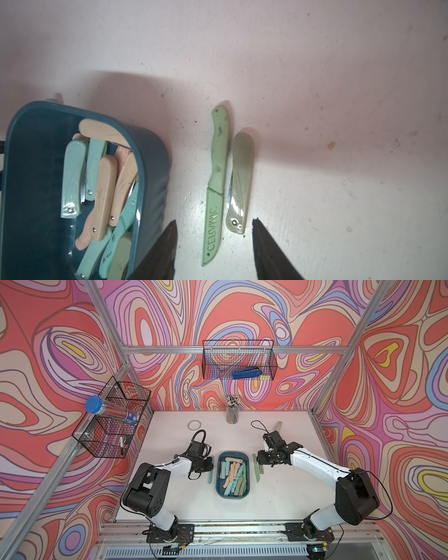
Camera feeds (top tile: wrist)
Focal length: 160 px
How far is the green sheathed knife at <219, 150> from where the fingertips are? In centimeters, please. Answer in a sentence.
Measured at the fingertips, my distance to the green sheathed knife at <219, 150> is 8.3cm.
Left or right of the claw is the green folded knife at <239, 179>? Answer in a sentence.
Relative to the end effector, the green folded knife at <239, 179> falls on the right.
Along the gripper's forward direction, how far do the fingertips have left to the green folded knife at <239, 179>? In centimeters, please. Answer in a sentence.
Ignoring sideways offset, the green folded knife at <239, 179> is ahead of the fingertips along the approach axis by 6.7cm.
